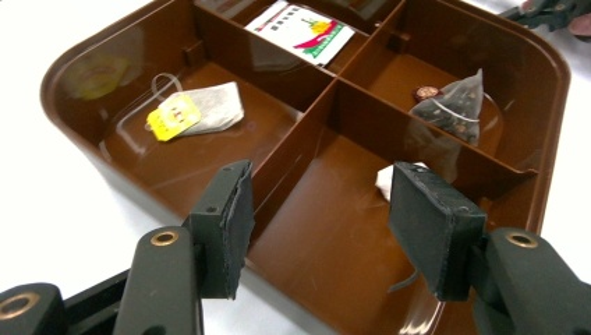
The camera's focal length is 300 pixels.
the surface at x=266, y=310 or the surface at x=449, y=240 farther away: the surface at x=266, y=310
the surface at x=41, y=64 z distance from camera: 9.2 inches
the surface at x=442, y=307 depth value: 6.7 inches
